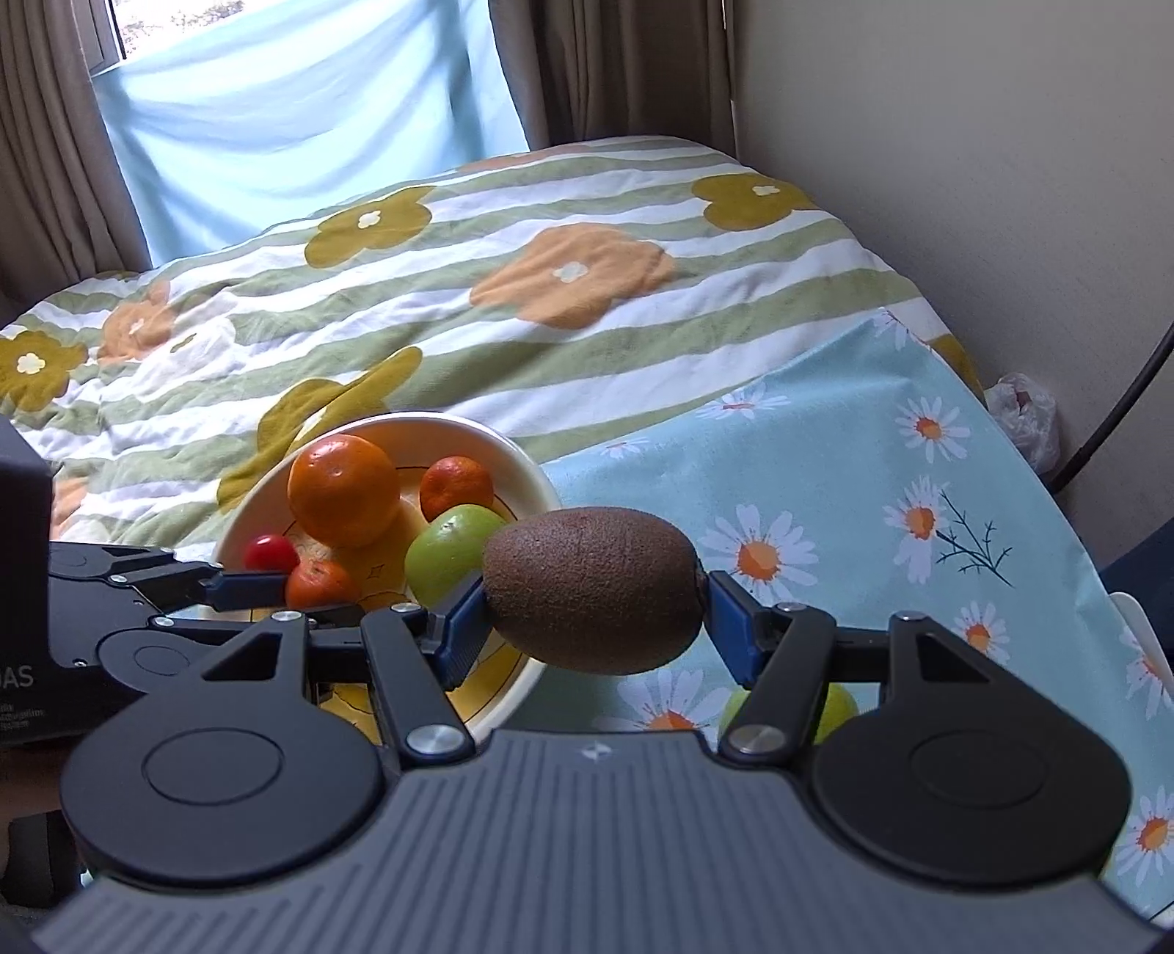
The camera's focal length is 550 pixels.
A gripper closing on the brown fuzzy oval kiwi needs an opening of about 2.0 in.
A straight line from the brown fuzzy oval kiwi at (596, 591) to the bowl at (413, 439) would be 8.1 in long.
